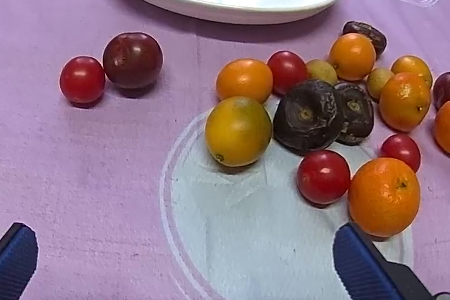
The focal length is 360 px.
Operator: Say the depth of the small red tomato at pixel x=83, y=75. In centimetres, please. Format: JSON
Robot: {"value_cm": 22.3}
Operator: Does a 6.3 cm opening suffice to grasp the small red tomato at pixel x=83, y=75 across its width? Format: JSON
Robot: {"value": true}
